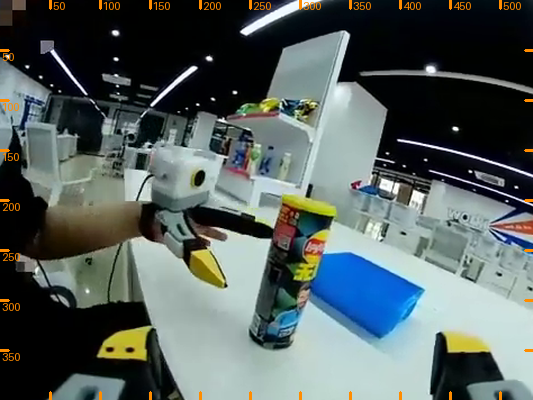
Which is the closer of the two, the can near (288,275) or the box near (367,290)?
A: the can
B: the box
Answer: A
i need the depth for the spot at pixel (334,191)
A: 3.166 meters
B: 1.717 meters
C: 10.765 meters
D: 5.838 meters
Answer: A
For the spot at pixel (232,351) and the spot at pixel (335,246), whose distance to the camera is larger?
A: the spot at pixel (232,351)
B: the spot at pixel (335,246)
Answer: B
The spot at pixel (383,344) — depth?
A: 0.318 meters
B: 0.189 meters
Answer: A
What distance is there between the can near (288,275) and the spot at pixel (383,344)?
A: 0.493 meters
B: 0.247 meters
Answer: B
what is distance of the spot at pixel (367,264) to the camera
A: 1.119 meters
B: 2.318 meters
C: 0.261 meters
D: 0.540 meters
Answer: D
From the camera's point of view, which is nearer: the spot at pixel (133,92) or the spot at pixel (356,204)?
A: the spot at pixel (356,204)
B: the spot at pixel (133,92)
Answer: A
